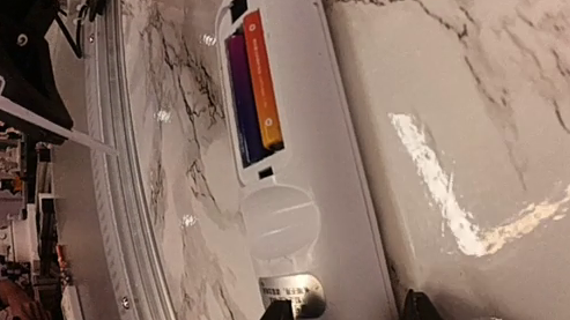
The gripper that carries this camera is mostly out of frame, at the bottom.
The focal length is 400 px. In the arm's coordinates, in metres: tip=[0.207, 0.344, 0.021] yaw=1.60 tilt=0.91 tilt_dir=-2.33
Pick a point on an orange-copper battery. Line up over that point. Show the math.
Orange-copper battery: pixel (263, 87)
Where the gripper would land: (348, 313)
Gap right in the image ≈ -0.024 m
Gap up in the image ≈ 0.061 m
Image right, in the arm's axes = (cos(yaw), sin(yaw)) = (cos(1.60), sin(1.60)) = (-0.029, 1.000)
Image up, in the arm's axes = (-sin(yaw), cos(yaw)) = (-1.000, -0.029)
Move = gap right × image right + gap up × image up = -0.024 × (-0.029, 1.000) + 0.061 × (-1.000, -0.029) = (-0.060, -0.026) m
Target = tip + move = (0.207, 0.344) + (-0.060, -0.026) = (0.147, 0.318) m
Distance to move = √((-0.060)² + (-0.026)²) = 0.065 m
Already lined up (within 0.02 m)? 0.065 ≥ 0.02, so no
